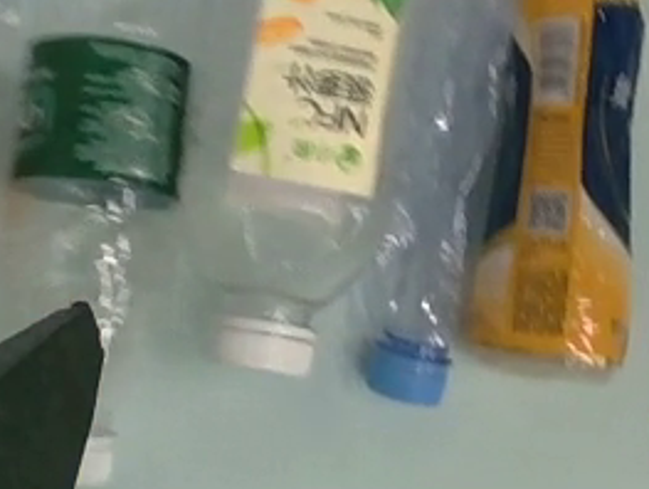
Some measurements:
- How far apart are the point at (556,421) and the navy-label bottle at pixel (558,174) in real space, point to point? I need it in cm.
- roughly 11.5 cm
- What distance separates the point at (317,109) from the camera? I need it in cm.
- Estimated at 34.2 cm.
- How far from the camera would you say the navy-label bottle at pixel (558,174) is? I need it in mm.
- About 378 mm from the camera.
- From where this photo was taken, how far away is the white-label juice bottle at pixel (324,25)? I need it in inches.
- Around 13.6 in.
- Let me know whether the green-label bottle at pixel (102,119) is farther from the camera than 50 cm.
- no
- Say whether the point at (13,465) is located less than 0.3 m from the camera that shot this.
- yes
